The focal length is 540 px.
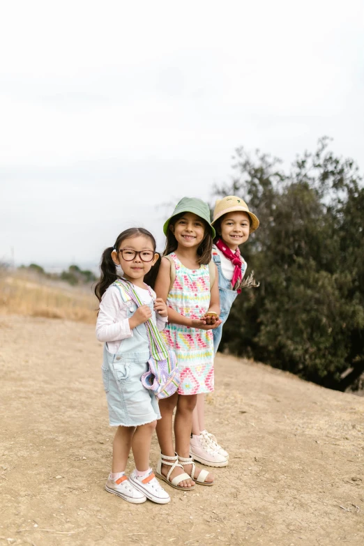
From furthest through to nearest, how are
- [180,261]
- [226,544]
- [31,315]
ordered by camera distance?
[31,315]
[180,261]
[226,544]

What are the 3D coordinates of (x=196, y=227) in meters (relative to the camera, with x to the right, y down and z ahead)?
(0.09, -0.28, 3.29)

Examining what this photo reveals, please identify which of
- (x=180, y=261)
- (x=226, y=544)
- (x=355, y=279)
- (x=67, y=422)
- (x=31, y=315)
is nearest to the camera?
(x=226, y=544)

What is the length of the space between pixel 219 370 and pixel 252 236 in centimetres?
270

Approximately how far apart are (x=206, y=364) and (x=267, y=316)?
17.9ft

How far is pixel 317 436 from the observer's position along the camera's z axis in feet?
14.9

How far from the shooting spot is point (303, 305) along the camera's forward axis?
8273 mm

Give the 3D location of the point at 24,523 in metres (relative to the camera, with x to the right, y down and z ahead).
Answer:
(-0.80, 1.27, 2.72)

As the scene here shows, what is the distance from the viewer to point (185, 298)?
3271mm

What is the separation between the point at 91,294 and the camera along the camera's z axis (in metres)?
14.0

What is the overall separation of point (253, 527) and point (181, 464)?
2.10 feet

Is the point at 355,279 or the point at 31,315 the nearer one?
the point at 355,279

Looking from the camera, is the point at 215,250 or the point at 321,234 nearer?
the point at 215,250

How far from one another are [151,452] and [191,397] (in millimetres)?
850

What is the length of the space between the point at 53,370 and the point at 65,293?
942cm

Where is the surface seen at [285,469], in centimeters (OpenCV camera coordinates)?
(72, 137, 374)

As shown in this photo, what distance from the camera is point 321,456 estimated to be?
4.05 m

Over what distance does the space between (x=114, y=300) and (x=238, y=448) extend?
184 centimetres

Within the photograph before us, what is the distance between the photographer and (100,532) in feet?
8.89

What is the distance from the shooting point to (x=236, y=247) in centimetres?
372

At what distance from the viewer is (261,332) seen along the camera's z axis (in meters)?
8.73

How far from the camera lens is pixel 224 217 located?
3.59 m

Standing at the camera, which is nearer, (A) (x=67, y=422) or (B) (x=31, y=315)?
(A) (x=67, y=422)
